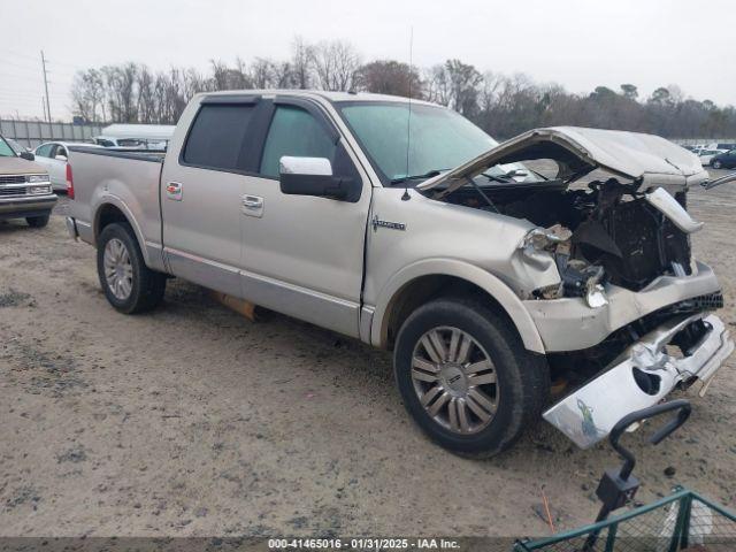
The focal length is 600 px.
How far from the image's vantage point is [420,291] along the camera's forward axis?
12.1 feet

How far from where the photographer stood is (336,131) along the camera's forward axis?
390cm

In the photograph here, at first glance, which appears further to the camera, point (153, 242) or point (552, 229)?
point (153, 242)

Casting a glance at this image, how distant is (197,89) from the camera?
2228 inches

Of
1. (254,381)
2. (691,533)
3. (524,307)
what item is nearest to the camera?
(691,533)

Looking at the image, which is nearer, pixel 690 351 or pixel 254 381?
pixel 690 351

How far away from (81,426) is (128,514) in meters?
1.01

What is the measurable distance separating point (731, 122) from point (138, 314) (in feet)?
291

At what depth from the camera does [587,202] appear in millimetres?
4008

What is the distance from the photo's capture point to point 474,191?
379cm

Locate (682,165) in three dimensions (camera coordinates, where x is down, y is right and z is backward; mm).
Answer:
(-660, 1870, -3582)

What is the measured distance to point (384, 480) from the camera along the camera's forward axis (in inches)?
126

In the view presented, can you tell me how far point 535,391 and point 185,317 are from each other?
12.3 ft

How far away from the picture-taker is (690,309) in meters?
3.56

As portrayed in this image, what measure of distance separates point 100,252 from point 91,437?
109 inches

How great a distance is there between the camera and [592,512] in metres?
3.03

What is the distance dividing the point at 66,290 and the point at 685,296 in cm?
608

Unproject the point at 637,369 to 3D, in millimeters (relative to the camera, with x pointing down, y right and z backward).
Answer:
(473, 1360, -3039)

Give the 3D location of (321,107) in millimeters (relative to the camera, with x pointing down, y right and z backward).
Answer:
(-1136, -314, -4062)

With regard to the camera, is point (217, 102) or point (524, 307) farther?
point (217, 102)

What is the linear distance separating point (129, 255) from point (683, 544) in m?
4.79

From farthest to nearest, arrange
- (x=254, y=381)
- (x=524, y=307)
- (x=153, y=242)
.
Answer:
(x=153, y=242)
(x=254, y=381)
(x=524, y=307)

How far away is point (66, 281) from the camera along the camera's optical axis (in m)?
7.08
